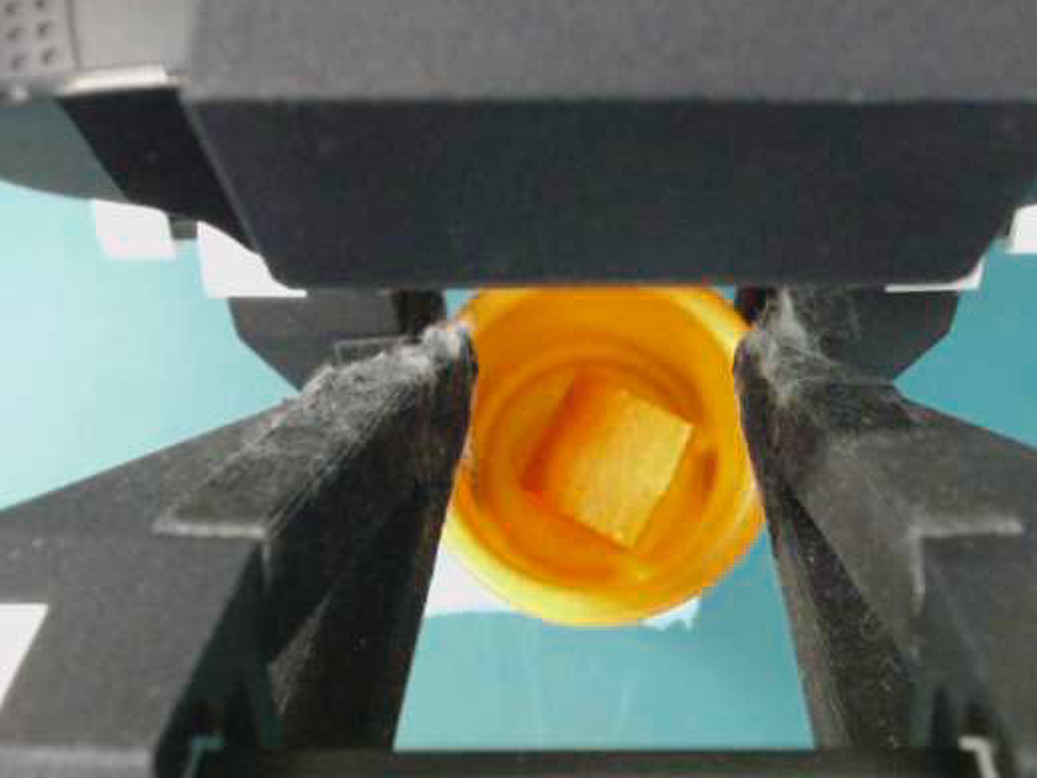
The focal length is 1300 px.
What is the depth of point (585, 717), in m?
0.301
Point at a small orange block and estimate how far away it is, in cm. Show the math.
Position in the image: (609, 453)
Edges: (573, 520), (640, 398)
Apparent span = sqrt((640 - 573)**2 + (520 - 398)**2) = 139 px
Actual span ~ 2.4 cm
Distance from the camera = focal length * actual span / apparent span = 1300 * 2.4 / 139 = 22.4 cm
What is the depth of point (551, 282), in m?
0.088
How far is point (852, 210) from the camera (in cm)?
8.0
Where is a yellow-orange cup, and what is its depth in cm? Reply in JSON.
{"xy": [605, 499], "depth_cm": 21.7}
